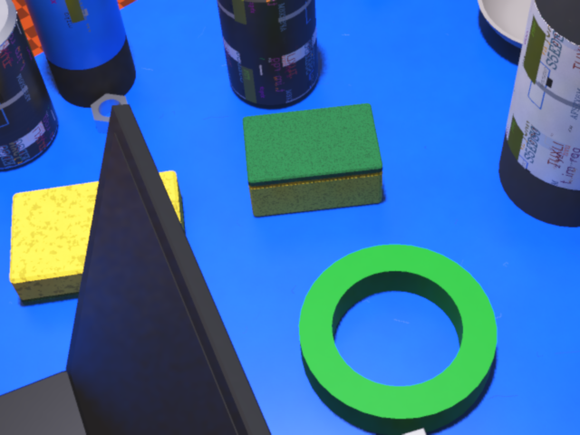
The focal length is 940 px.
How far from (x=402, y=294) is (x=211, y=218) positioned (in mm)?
138

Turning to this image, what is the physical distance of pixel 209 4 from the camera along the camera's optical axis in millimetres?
751

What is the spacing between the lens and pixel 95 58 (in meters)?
0.656

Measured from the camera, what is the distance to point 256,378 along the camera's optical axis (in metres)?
0.561

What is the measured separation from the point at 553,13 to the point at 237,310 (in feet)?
0.839

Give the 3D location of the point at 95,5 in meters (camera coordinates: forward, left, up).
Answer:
(0.626, 0.129, 0.141)

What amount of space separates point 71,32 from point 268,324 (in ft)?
0.783

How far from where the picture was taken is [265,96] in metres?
0.671

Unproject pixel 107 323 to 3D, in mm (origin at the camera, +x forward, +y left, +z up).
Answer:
(461, 89, -52)

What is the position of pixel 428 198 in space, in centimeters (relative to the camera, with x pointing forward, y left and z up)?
(63.0, -9.2, 1.3)

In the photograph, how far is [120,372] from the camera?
45.2 cm

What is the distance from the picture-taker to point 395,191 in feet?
2.081

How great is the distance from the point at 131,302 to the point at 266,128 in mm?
230

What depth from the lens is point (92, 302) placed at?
0.481 m

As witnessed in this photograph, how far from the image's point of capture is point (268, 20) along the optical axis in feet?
2.005

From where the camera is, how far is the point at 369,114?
62.3 cm

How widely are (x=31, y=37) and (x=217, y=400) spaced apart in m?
1.548
